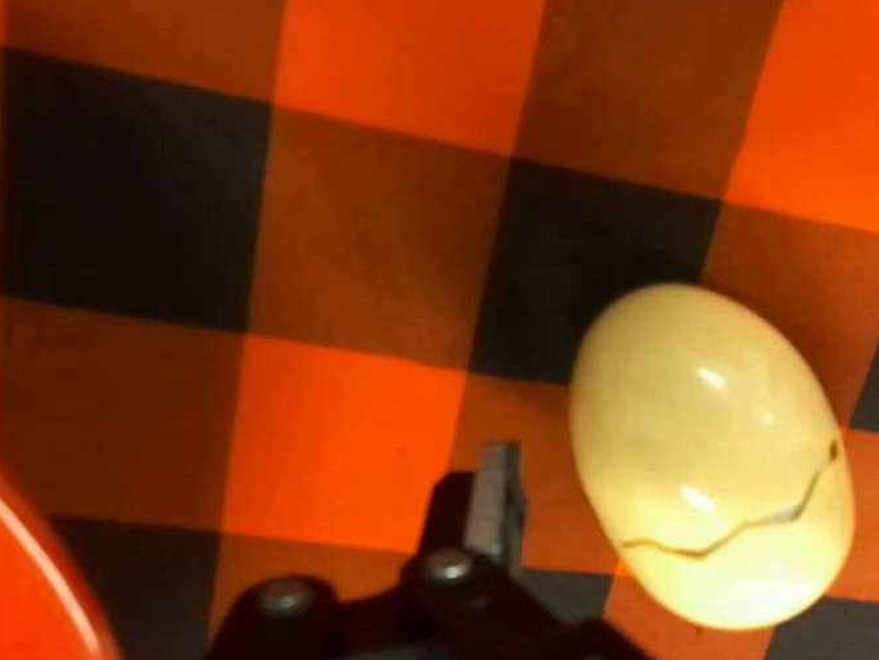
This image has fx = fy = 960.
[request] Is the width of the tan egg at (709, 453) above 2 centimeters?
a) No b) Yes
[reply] b)
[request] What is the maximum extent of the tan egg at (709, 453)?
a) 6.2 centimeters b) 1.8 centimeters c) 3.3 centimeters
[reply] a)
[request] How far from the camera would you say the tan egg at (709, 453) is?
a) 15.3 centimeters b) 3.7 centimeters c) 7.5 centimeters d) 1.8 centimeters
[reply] a)
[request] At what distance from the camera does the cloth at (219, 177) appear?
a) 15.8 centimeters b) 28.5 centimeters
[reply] a)
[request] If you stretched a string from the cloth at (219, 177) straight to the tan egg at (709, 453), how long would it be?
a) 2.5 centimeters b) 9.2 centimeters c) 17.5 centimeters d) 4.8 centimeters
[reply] b)
